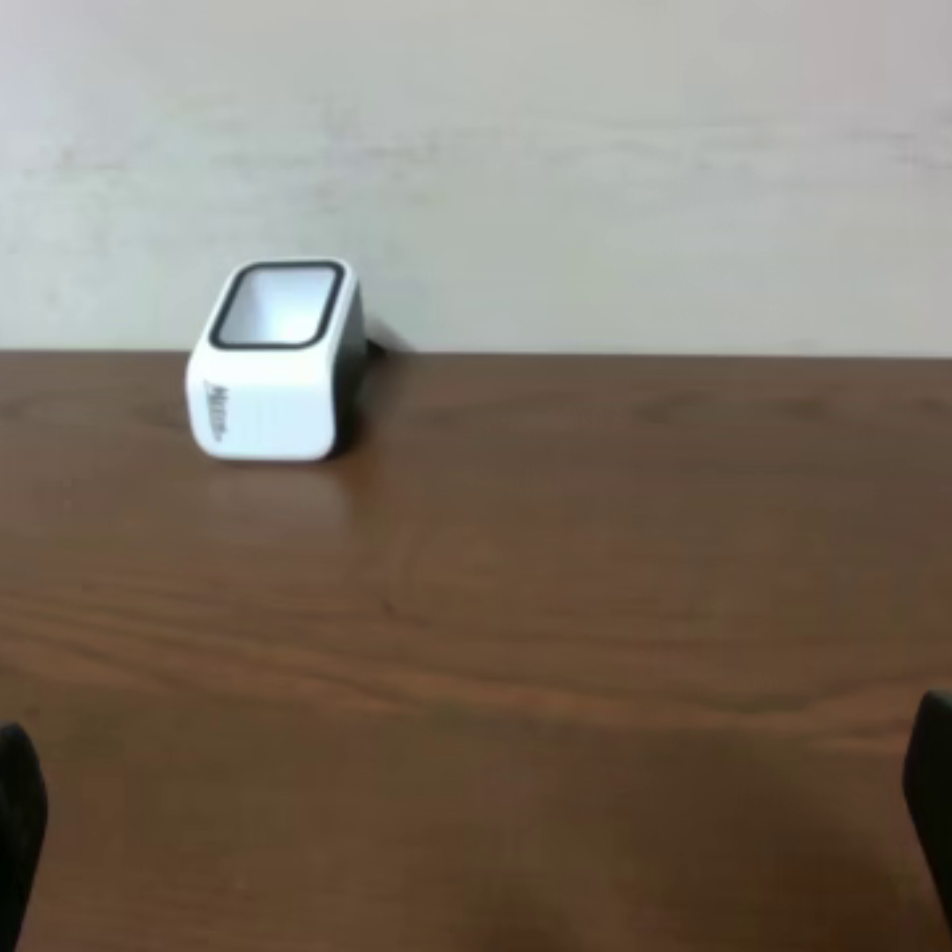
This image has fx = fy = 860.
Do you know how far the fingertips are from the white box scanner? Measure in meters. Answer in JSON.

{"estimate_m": 0.401}

